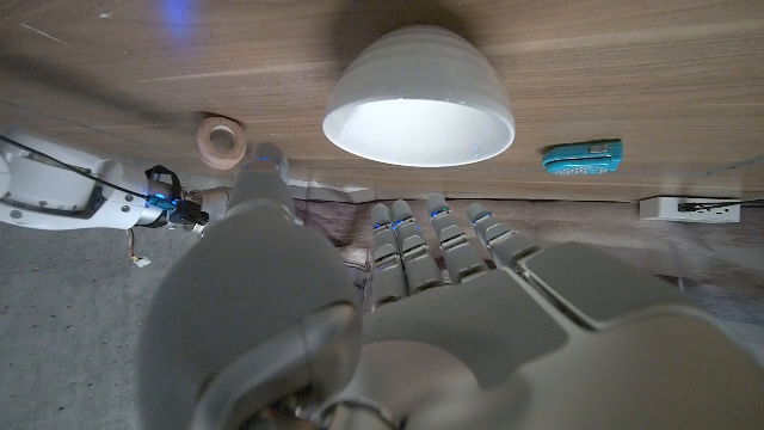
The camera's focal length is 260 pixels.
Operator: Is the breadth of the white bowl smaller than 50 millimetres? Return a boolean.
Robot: False
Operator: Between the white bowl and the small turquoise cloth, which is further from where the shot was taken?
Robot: The small turquoise cloth.
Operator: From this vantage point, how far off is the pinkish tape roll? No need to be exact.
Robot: 384 millimetres.
